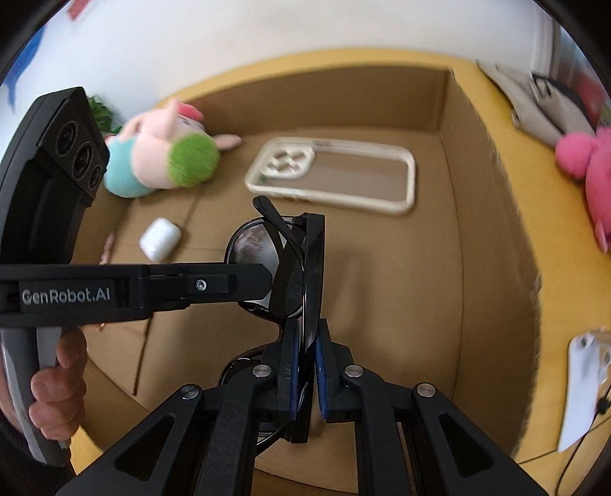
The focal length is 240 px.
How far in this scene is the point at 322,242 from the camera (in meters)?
0.124

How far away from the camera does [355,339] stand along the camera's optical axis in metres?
0.140

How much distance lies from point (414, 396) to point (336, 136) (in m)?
0.241

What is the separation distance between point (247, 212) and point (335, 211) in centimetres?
8.0

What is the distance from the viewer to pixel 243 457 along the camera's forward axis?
4.0cm

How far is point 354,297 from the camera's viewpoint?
15.2 cm

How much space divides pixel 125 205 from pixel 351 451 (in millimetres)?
407

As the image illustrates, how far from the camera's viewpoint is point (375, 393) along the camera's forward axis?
0.211 ft

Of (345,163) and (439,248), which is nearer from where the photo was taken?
(439,248)

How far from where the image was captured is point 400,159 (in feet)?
0.608

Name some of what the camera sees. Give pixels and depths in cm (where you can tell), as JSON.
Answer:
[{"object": "open cardboard box", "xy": [470, 214], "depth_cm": 13.0}, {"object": "white card", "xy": [584, 385]}, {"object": "yellow table", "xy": [542, 214]}]

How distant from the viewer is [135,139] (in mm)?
177

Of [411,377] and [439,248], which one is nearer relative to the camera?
[411,377]

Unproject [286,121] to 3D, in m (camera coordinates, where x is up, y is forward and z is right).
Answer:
(0.161, 0.232, -0.018)

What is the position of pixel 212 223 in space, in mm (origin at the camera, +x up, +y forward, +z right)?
(39, 214, -87)

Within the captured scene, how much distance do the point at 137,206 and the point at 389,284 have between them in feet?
1.087

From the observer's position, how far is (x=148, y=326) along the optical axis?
186 millimetres

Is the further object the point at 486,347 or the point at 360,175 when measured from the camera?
the point at 360,175
